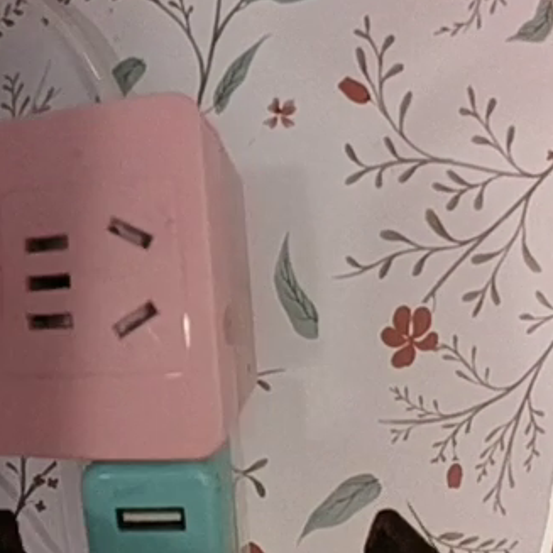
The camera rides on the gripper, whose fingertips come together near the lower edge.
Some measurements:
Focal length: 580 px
How far must the jaws travel forward to reach the level of the pink adapter?
(a) 1.7 centimetres
(b) 3.1 centimetres
Answer:
(a) 1.7 centimetres
What 3D move, in the hand's own frame, puts the fingertips on the teal USB plug?
Answer:
left: 0.6 centimetres, up: 0.6 centimetres, forward: 0.1 centimetres
In the gripper's camera frame: up or down to point at the pink adapter?
(a) down
(b) up
Answer:
(b) up
Q: lateral offset of the pink adapter from the end effector's fingertips.
Answer:
left: 1.9 centimetres
